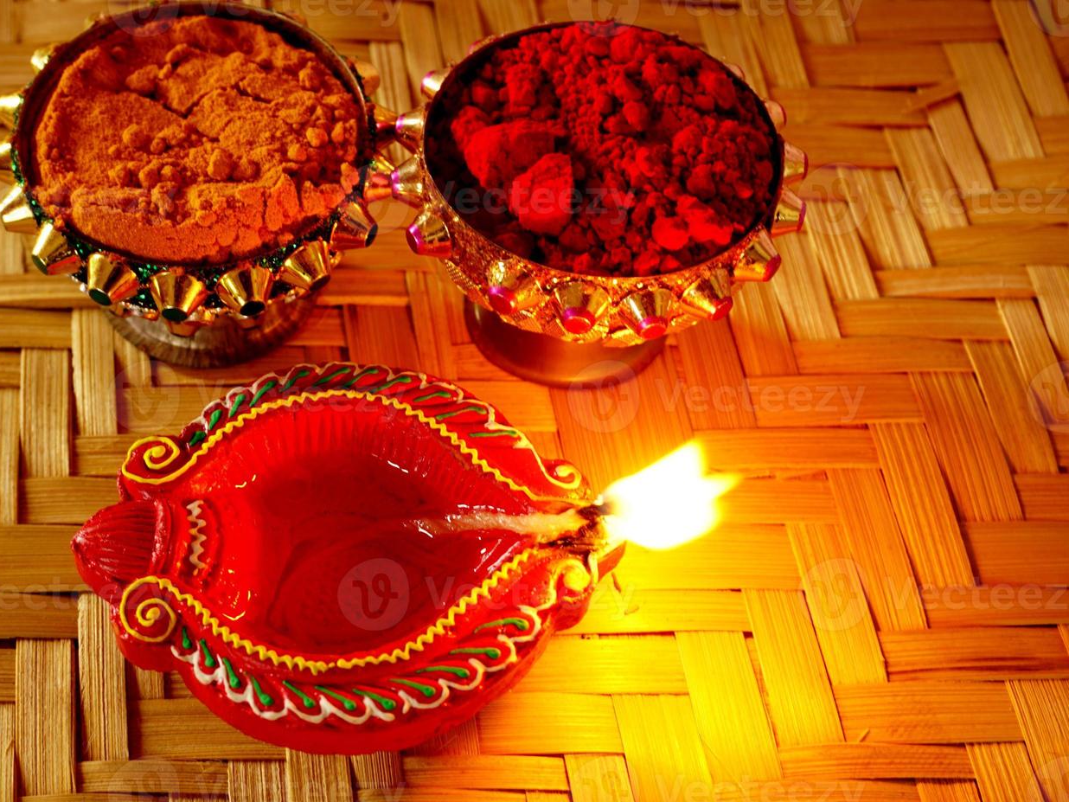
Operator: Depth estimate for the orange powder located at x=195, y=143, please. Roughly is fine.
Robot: That's 32 centimetres.
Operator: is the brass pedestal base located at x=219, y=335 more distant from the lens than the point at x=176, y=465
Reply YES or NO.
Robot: YES
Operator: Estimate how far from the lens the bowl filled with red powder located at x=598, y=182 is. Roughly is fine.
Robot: About 31 centimetres.
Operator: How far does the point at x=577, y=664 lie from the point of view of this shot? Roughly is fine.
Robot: 31 centimetres from the camera.
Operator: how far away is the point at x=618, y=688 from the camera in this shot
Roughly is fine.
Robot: Estimated at 31 centimetres.
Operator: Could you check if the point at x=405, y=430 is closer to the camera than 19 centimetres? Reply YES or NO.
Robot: NO
